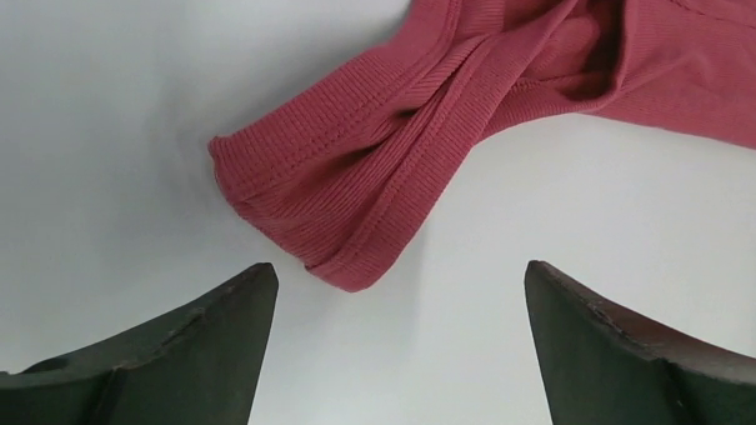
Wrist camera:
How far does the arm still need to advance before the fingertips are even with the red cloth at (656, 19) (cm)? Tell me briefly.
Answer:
Still 15.7 centimeters.
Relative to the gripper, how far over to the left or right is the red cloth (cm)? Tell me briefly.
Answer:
Roughly 13.4 centimeters right.
